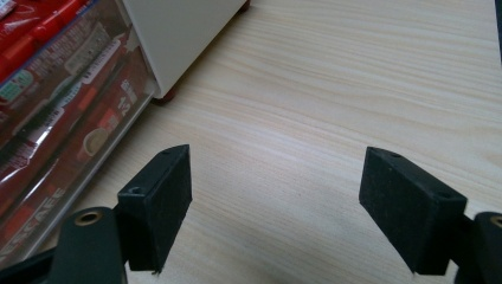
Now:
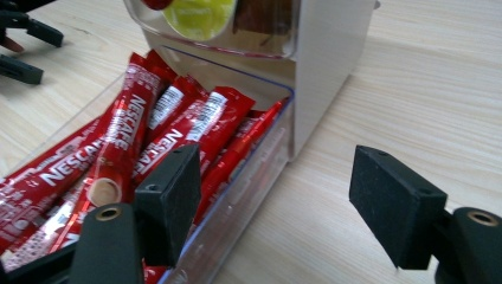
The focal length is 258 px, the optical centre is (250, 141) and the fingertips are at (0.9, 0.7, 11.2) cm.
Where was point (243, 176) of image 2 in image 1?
[38, 99]
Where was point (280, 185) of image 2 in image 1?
[149, 127]
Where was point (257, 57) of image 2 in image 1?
out of view
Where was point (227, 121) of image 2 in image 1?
[17, 24]
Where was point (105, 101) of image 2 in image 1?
out of view
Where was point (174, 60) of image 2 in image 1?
out of view
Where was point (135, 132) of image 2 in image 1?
out of view
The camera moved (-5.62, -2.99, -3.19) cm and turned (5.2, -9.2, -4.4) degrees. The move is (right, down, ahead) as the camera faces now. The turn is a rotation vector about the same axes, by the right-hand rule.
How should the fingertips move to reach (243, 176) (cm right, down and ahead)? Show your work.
In image 1: (38, 99)
Lens distortion: small
Corrected for the turn = (38, 99) rotated by (-5.2, 9.2, 4.4) degrees = (104, 113)
Shift in x = 104 − 243 = -139 px
Pixels from centre = 104 − 250 = -146 px
Depth = (focal length × move right − pixels from centre × move ahead) / shift = (258 × (-5.62) − (-146) × (-3.19)) / (-139) = (-1449.96 − 465.74) / (-139) = -1915.7 / (-139) = 13.8 cm
Right of the camera = (x − centre x) × depth / focal length = (243 − 250) × 13.8 / 258 = -0.4 cm
Down from the camera = (y − centre y) × depth / focal length = (176 − 141) × 13.8 / 258 = 1.9 cm
Offset = (right, down, depth) − fingertips = (-0.4, 1.9, 13.8) − (0.9, 0.7, 11.2) = (-1.3, 1.2, 2.6) cm
Is that point where the fingertips would close? no
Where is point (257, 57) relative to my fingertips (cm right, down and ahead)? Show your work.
In image 1: out of view, so can't triangulate
Estimated depth ≈ 13.7 cm
Right of the camera = (x − centre x) × depth / focal length = (257 − 250) × 13.7 / 258 = 0.4 cm
Down from the camera = (y − centre y) × depth / focal length = (57 − 141) × 13.7 / 258 = -4.5 cm
Offset = (right, down, depth) − fingertips = (0.4, -4.5, 13.7) − (0.9, 0.7, 11.2) = (-0.5, -5.2, 2.5) cm
Is that point where the fingertips would close? no
